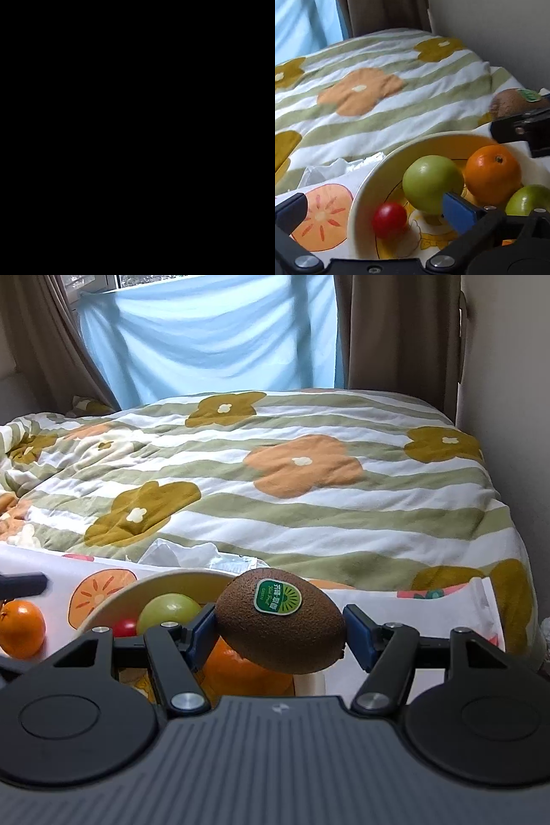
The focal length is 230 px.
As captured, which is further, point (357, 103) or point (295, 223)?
point (357, 103)

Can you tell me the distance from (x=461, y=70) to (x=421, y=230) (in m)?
0.628

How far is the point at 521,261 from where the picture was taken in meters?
0.060

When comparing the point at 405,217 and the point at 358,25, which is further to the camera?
the point at 358,25

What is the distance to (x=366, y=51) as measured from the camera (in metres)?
0.935

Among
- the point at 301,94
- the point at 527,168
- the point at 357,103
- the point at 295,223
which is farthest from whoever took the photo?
the point at 301,94

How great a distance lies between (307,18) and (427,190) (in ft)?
4.579

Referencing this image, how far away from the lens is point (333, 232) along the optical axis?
0.208 m

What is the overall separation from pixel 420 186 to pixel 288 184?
1.285 ft

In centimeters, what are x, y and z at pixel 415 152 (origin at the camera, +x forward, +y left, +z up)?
(24.4, -0.3, -1.6)

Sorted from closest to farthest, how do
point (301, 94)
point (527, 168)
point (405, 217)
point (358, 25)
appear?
point (405, 217)
point (527, 168)
point (301, 94)
point (358, 25)

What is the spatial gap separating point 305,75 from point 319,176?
64.4 cm

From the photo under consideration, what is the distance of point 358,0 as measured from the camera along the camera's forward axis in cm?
108.9

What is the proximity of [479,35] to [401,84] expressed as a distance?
0.527m

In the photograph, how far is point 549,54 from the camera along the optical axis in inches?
26.84

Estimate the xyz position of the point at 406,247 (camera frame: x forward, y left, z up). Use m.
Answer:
(0.190, 0.003, -0.098)

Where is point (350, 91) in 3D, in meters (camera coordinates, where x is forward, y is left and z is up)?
(0.730, 0.201, 0.153)

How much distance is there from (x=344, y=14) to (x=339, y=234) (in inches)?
51.32

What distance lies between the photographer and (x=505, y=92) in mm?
173

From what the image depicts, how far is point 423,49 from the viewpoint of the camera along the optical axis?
3.026ft

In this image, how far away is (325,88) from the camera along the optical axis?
77.2 centimetres

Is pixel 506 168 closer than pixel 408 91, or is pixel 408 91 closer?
pixel 506 168

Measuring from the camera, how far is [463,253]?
68mm
